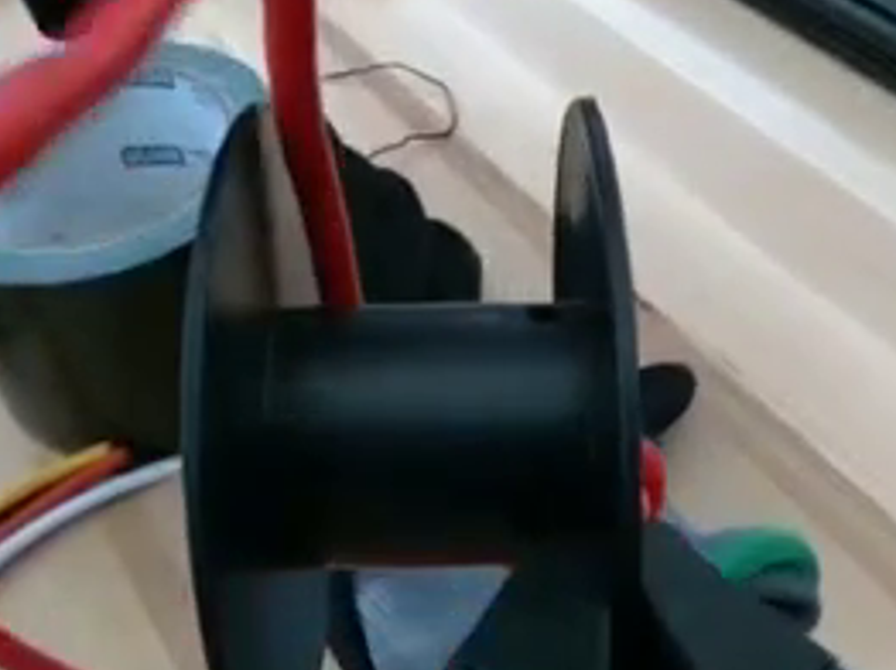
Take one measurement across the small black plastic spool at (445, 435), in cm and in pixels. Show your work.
Actual size ≈ 4.0 cm
Edge pixels: (182, 443), (637, 430)
Size in the image = sqrt((637 - 182)^2 + (443 - 430)^2) = 455 px
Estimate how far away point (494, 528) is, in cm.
11.5
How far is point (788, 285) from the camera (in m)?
0.353
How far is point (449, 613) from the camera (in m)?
0.208
